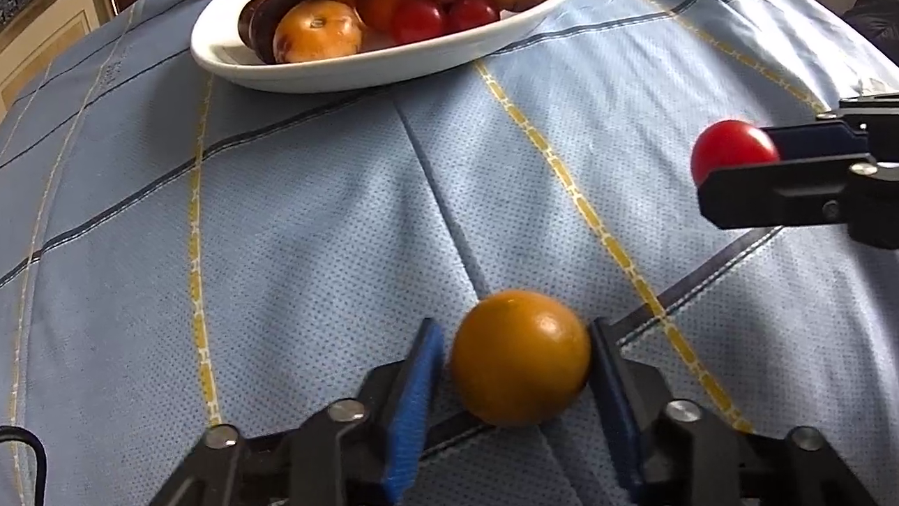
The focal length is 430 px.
- With zero at the image's left edge, would a horizontal ruler reading at the orange fruit at 520,345 exceed one at the tomato at 729,144?
= no
- To push the tomato at 729,144 off the nearer of the photo's left and right edges, which side of it do I poke, right or left?
= left
